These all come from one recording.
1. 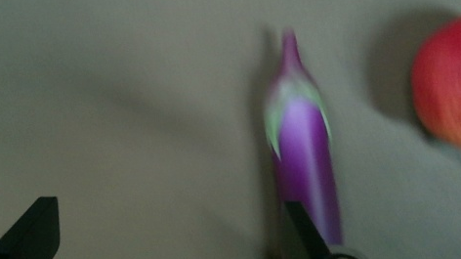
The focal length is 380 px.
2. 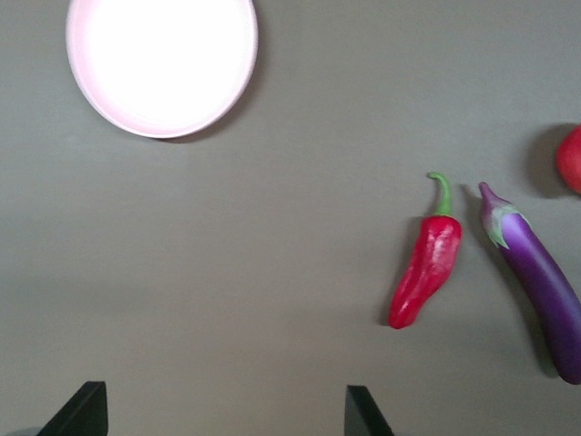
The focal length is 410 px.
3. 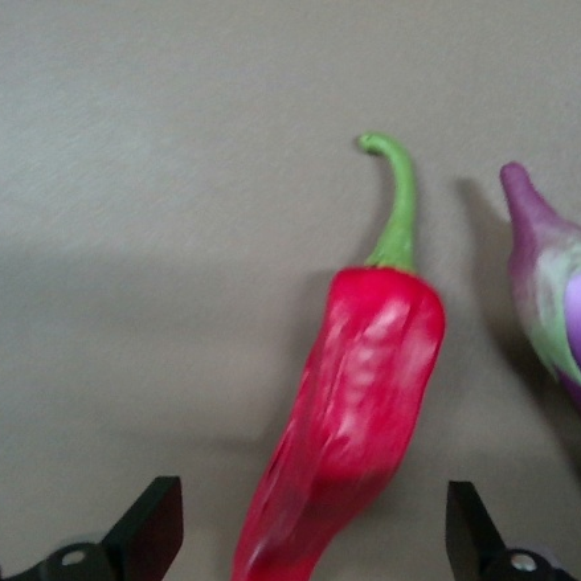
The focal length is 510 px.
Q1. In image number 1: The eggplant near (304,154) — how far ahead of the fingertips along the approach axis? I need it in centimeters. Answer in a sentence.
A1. The gripper's remaining advance to be level with the eggplant near (304,154) is 5.7 centimetres.

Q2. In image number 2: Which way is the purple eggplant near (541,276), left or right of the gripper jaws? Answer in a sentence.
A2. With the gripper as reference, the purple eggplant near (541,276) sits to the right.

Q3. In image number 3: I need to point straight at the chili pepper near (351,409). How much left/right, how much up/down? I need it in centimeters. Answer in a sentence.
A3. Centering the claw on the chili pepper near (351,409) means moving it 1.2 centimetres right and 3.7 centimetres up.

